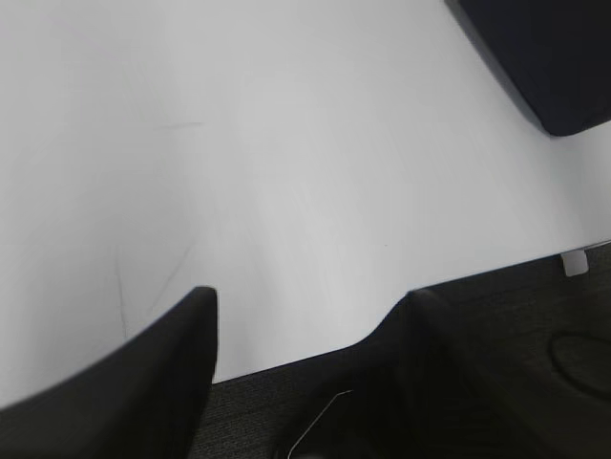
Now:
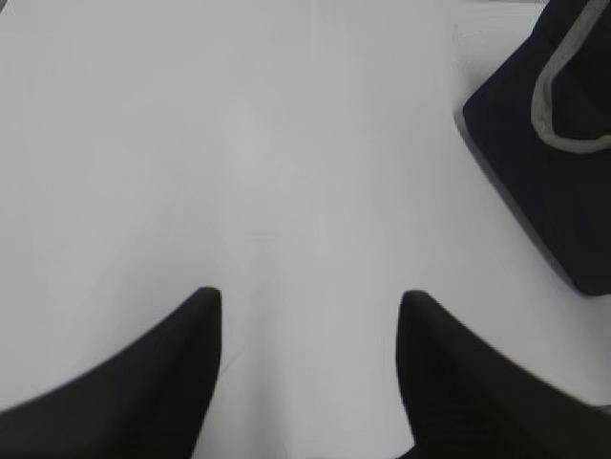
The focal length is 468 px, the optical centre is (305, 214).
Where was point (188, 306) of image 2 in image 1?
on the gripper
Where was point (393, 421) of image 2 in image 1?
[362, 322]
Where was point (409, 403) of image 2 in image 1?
on the gripper
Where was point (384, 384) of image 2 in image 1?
[348, 287]
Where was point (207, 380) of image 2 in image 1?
on the gripper
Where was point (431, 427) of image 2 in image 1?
on the gripper
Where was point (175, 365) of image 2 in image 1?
on the gripper
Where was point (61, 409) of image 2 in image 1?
on the gripper
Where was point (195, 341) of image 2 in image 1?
on the gripper
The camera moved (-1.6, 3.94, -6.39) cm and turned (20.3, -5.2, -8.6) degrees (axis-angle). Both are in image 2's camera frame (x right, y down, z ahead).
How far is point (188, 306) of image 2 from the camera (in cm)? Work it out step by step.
Match in image 1: it moves with the camera, so can't triangulate
Depth ≈ 10.3 cm
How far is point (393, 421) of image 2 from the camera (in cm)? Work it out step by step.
Match in image 1: (362, 322)
Lens distortion: small
Without the rotation = (362, 322) rotated by (-20.3, 5.2, 8.6) degrees = (385, 537)
Disparity in y = 537 − 421 = 116 px
Pixels from centre = 537 − 214 = 323 px
Depth = (focal length × move down − pixels from centre × move ahead) / disparity = (468 × 3.94 − 323 × (-6.39)) / 116 = (1843.92 − (-2063.97)) / 116 = 3907.89 / 116 = 33.7 cm
